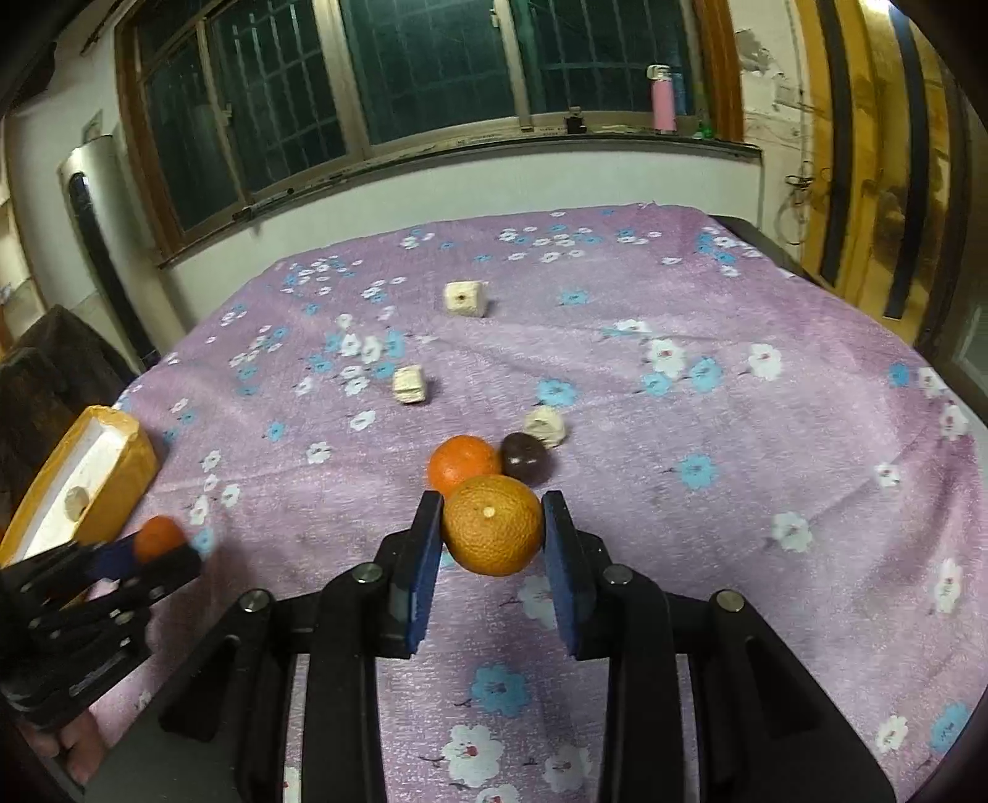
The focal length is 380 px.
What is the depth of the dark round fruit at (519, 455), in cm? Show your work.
Real size: about 2.6 cm
Edges: (500, 447), (550, 469)
Apparent size = sqrt((550 - 500)^2 + (469 - 447)^2) = 55 px
Distance from the camera = focal length * real size / apparent size = 380 * 2.6 / 55 = 18.0 cm
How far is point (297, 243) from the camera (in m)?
1.24
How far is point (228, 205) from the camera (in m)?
1.24
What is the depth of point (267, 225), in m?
1.20
